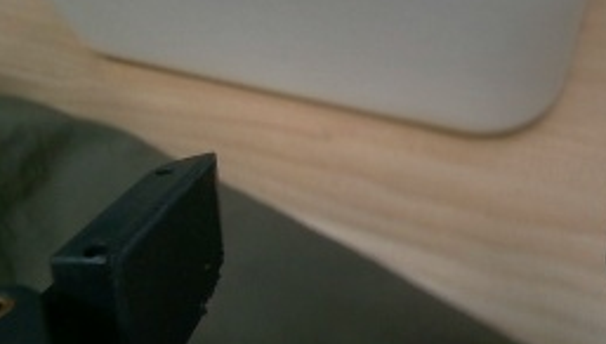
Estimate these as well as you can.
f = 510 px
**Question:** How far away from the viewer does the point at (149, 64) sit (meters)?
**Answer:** 0.283 meters

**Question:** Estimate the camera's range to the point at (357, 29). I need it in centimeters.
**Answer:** 17.8 centimeters

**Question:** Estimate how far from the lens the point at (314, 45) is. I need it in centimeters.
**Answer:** 19.6 centimeters

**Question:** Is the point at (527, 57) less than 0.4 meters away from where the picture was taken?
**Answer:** yes

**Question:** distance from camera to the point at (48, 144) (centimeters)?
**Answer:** 21.4 centimeters

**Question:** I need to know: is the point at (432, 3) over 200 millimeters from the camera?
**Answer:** no

